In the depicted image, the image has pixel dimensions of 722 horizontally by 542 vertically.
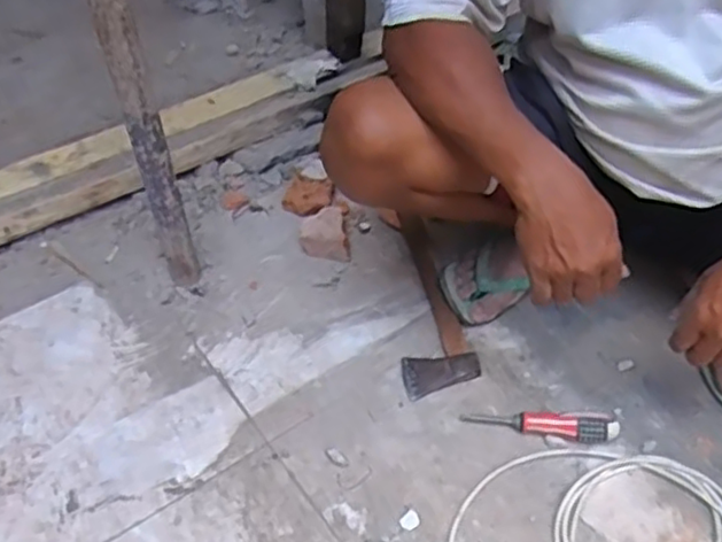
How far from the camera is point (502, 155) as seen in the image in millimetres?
698

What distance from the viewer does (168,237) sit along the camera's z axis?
970 mm

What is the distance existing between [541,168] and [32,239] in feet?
2.62

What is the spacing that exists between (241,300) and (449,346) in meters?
0.30

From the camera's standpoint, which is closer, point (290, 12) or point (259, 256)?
point (259, 256)

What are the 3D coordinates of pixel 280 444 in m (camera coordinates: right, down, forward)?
(-0.096, 0.208, 0.874)

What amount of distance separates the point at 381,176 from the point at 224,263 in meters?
0.39

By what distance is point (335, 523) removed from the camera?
31.90 inches

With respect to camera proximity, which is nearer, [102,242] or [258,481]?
[258,481]

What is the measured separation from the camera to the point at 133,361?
0.96 metres

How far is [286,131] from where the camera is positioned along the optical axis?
4.160 ft

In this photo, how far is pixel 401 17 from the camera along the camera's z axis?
2.493 feet

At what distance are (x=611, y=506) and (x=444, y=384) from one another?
0.24 m

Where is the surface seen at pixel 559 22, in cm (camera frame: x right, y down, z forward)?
(20.8, -26.0, 77.0)

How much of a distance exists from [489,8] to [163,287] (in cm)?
57.7

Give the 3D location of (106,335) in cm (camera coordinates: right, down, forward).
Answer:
(-34.9, 8.9, 99.8)

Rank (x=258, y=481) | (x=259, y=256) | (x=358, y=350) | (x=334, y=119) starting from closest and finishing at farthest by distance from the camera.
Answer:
(x=334, y=119)
(x=258, y=481)
(x=358, y=350)
(x=259, y=256)

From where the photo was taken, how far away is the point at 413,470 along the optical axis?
0.85 meters

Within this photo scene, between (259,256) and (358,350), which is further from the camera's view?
(259,256)

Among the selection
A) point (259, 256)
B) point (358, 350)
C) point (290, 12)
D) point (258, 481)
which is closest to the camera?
point (258, 481)

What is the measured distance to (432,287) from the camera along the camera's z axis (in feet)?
3.38

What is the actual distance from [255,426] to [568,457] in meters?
0.37

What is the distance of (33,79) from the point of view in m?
1.46
